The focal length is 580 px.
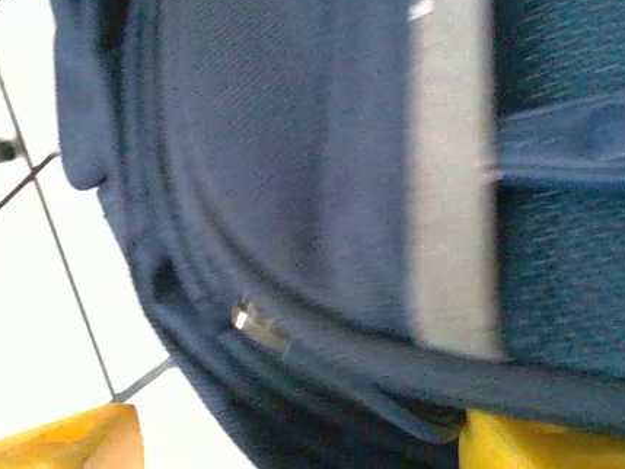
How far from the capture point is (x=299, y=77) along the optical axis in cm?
9.3

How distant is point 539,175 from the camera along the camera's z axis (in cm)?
7.4

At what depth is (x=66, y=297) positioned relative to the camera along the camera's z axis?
0.20 meters

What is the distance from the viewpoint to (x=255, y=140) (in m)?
0.10

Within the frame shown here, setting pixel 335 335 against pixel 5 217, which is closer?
pixel 335 335

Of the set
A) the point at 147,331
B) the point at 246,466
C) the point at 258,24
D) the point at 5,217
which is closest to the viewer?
the point at 258,24

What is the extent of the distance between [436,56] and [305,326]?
43 millimetres

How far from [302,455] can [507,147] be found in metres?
0.07

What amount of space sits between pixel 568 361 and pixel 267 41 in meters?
0.07

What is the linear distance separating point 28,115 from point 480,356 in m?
0.22

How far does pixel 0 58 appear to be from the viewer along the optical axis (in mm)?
247

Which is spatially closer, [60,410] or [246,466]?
[246,466]

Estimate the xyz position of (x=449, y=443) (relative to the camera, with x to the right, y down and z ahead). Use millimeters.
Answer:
(23, 35, 99)

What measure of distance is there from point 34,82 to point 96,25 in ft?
0.37

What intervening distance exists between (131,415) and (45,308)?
0.441ft

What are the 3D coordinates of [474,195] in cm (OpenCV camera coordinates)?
(2.1, -0.5, 7.6)

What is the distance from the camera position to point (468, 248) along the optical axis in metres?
0.08

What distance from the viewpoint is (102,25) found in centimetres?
14.1

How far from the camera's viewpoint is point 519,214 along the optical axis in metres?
0.08

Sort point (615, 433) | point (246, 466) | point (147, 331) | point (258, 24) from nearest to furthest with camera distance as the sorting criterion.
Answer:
point (615, 433), point (258, 24), point (246, 466), point (147, 331)

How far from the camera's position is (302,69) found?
9.3 centimetres

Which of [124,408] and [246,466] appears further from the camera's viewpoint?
[246,466]

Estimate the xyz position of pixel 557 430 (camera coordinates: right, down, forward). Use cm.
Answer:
(3.2, 2.6, 7.7)
